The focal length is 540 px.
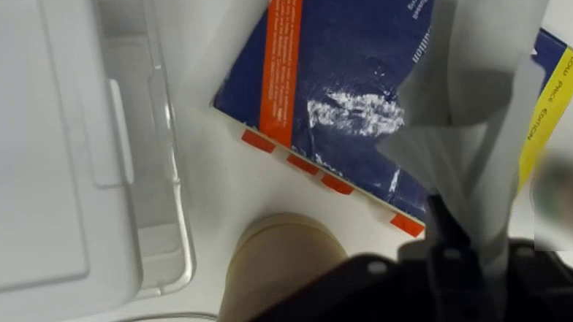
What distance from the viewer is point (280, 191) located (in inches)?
17.43

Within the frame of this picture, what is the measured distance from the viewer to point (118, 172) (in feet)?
1.039

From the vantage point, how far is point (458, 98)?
0.143 metres

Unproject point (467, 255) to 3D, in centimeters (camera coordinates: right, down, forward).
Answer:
(4.3, 2.3, 12.3)

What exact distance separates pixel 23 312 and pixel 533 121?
0.371 metres

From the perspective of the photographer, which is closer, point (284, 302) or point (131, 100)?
point (284, 302)

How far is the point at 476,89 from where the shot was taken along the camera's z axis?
0.141 m

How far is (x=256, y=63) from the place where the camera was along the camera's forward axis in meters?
0.396

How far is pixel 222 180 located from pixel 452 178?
31.6cm

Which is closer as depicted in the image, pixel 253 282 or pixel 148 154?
pixel 253 282

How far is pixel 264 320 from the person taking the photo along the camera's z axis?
0.337 feet

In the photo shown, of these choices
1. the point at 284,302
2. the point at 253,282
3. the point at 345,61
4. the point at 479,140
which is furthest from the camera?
the point at 345,61

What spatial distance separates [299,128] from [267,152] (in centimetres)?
5.1

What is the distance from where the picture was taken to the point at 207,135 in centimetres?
43.7

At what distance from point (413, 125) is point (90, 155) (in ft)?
0.707

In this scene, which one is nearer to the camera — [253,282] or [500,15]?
[500,15]

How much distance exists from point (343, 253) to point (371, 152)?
0.084 metres

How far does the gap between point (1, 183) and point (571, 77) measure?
39.7cm

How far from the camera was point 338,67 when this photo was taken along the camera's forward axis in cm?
39.9

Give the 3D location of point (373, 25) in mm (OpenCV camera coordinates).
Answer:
(66, -102, 399)

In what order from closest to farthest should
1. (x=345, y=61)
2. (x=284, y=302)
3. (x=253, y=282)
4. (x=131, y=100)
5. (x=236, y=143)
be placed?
(x=284, y=302), (x=253, y=282), (x=131, y=100), (x=345, y=61), (x=236, y=143)

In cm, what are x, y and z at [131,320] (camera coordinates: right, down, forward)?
(-12.1, 12.8, 44.5)

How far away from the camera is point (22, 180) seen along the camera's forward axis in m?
0.315
